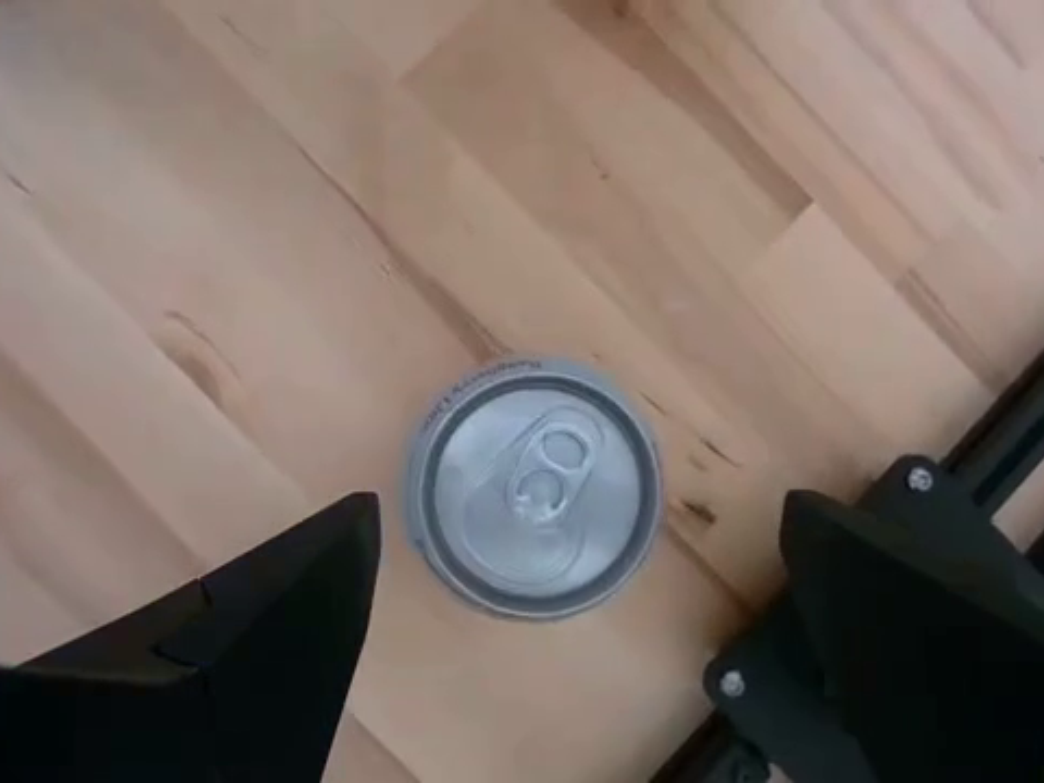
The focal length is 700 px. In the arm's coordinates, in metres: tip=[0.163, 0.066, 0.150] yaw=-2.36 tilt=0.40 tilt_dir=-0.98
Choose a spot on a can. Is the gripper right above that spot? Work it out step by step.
Can: pixel (536, 481)
Spot straight below the gripper: (559, 492)
Error right in the image ≈ -0.005 m
Error up in the image ≈ 0.002 m
Image right, in the arm's axes = (cos(yaw), sin(yaw)) = (cos(-2.36), sin(-2.36)) = (-0.710, -0.704)
Image up, in the arm's axes = (-sin(yaw), cos(yaw)) = (0.704, -0.710)
Move = error right × image right + error up × image up = -0.005 × (-0.710, -0.704) + 0.002 × (0.704, -0.710) = (0.005, 0.002) m
Goal = tip + move = (0.163, 0.066) + (0.005, 0.002) = (0.168, 0.068) m
Distance to move = √(0.005² + 0.002²) = 0.005 m
Lined up (within 0.02 m)? 0.005 < 0.02, so yes
